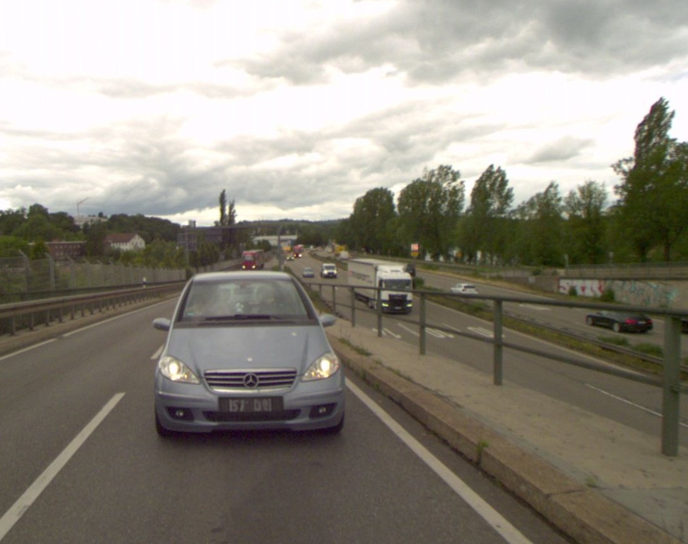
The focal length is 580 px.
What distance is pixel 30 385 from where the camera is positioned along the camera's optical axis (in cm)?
806

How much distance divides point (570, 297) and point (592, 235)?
1168 inches

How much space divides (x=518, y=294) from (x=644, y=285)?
13387mm

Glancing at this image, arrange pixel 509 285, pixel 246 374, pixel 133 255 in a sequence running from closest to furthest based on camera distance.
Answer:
pixel 246 374
pixel 133 255
pixel 509 285

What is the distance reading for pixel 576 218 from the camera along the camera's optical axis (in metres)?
88.5

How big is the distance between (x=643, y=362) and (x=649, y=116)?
188 ft

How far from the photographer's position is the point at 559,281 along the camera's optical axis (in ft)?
225

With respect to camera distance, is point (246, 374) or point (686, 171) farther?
point (686, 171)

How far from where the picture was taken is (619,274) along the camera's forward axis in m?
69.2

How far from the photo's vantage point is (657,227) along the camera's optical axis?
68160mm

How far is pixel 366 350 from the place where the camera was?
35.9 feet

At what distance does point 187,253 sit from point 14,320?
6088 centimetres

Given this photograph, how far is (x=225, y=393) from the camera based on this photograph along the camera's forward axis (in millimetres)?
4834

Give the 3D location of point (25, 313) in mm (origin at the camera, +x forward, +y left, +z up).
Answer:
(13311, 8226, -1060)

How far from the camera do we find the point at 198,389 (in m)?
4.79

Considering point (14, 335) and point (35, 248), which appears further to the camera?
point (35, 248)

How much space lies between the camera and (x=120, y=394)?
758cm

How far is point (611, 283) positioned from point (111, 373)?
189 feet

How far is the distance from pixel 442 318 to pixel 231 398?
142 feet

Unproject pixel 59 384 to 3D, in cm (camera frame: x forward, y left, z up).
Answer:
(810, 443, -174)

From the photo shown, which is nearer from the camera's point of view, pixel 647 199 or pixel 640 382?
pixel 640 382

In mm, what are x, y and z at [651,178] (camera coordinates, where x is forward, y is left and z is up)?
(67365, -29698, 9454)

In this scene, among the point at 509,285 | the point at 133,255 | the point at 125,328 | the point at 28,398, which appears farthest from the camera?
the point at 509,285
